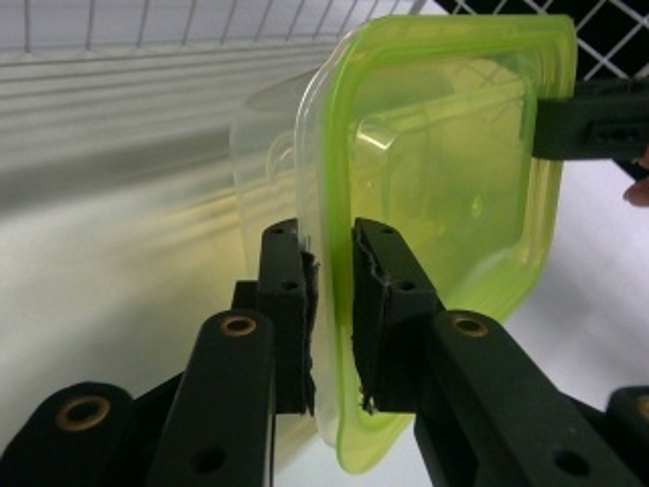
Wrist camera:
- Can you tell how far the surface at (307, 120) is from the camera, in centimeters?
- 8.9 cm.
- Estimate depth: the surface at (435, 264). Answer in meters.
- 0.185 m.
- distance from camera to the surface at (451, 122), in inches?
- 6.7 in.
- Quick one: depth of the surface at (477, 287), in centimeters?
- 20.8 cm.
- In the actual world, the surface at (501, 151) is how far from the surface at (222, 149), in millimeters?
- 119 mm.
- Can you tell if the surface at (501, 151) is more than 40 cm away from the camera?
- No.
